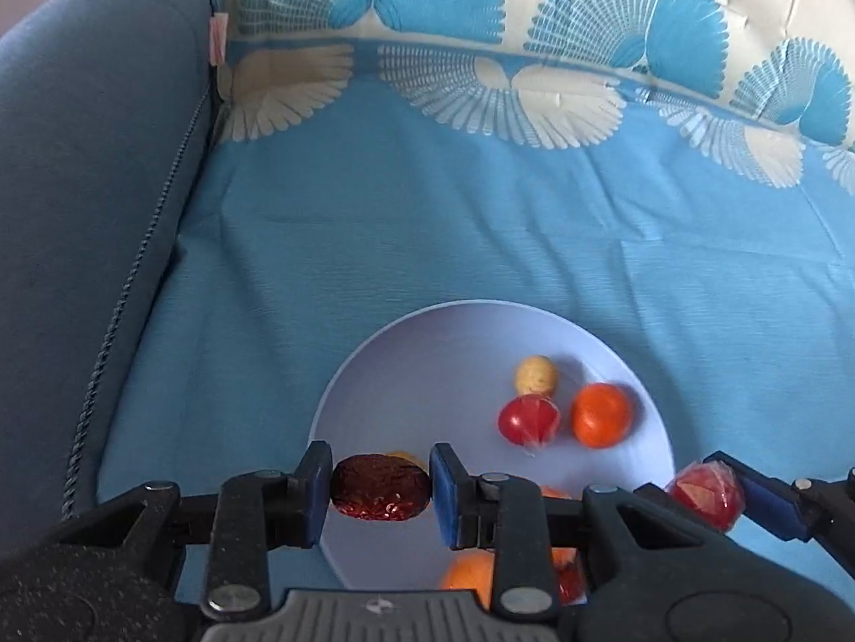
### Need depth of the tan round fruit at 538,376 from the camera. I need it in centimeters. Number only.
26.5

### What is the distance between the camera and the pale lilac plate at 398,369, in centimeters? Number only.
27.2

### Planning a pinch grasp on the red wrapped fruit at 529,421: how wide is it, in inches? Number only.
1.2

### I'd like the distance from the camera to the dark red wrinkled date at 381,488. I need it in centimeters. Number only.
13.0

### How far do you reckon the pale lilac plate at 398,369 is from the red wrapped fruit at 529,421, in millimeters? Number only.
76

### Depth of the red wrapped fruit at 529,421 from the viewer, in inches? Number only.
9.8

